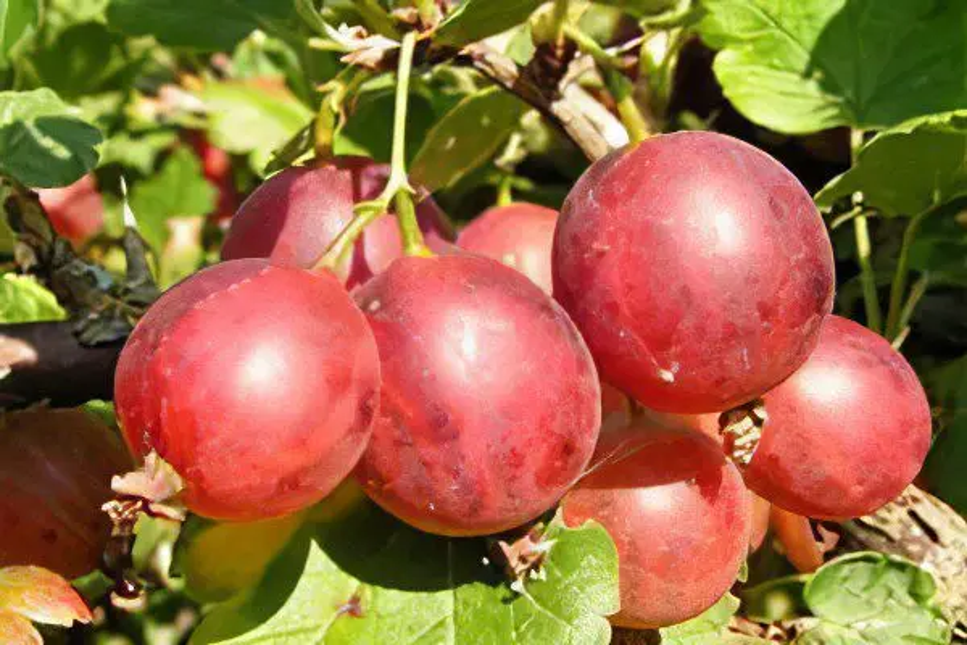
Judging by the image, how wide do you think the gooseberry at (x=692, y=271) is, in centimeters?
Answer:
Maybe 2.2 centimeters.
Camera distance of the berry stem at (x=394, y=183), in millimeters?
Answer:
It's about 154 millimeters away.
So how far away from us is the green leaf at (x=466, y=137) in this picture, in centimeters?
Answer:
Approximately 18.4 centimeters.
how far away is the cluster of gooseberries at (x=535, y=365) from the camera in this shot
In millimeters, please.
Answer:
Its depth is about 138 millimeters.
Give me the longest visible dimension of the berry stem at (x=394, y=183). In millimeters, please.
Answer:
I'd say 21 millimeters.
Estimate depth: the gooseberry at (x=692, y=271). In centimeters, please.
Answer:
Its depth is about 13.9 centimeters.
